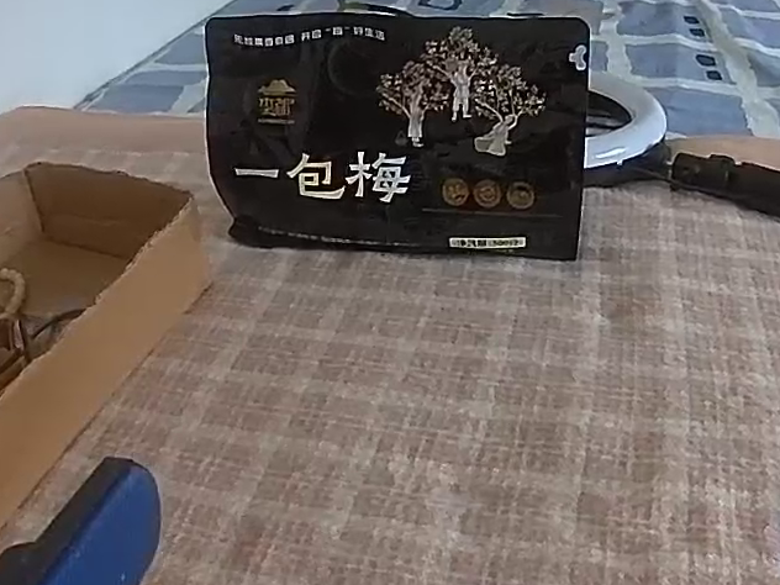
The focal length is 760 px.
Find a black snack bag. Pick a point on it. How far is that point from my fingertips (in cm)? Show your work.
Where the fingertips would meet: at (472, 452), depth ≈ 12.9 cm
Black snack bag: at (380, 130), depth ≈ 45.4 cm
Forward = object depth − fingertip depth = 45.4 − 12.9 = 32.5 cm
Right of the fingertips ≈ -5.3 cm
Down from the fingertips ≈ -10.5 cm
Distance = √(forward² + right² + down²) = √(32.5² + (-5.3)² + (-10.5)²) = 34.6 cm
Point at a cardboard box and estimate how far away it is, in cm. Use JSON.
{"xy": [105, 241], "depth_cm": 47.2}
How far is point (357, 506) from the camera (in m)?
0.314
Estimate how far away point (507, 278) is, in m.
0.458
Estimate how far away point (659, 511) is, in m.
0.309
